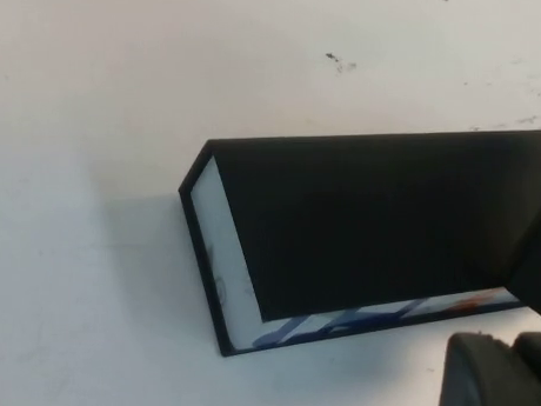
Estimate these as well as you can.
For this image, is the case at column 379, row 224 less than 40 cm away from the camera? yes
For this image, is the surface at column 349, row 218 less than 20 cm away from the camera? no
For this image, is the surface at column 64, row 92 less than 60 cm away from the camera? yes
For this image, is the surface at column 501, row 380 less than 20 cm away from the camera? yes
